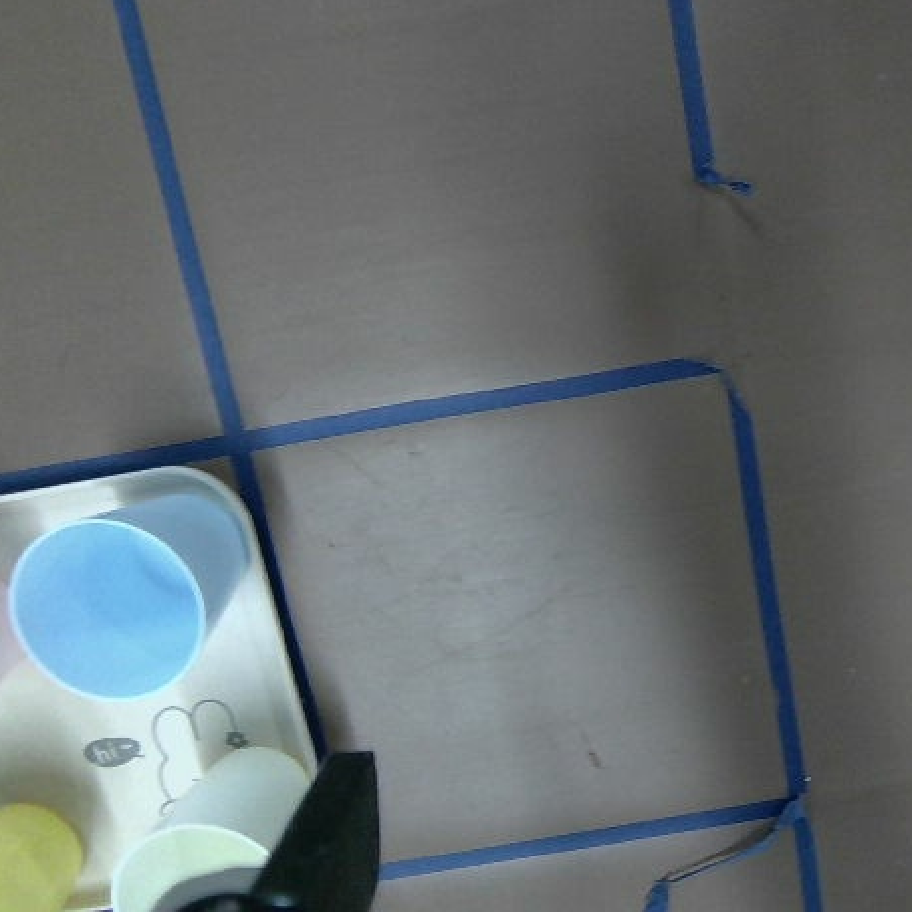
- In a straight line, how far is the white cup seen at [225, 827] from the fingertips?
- roughly 30.3 cm
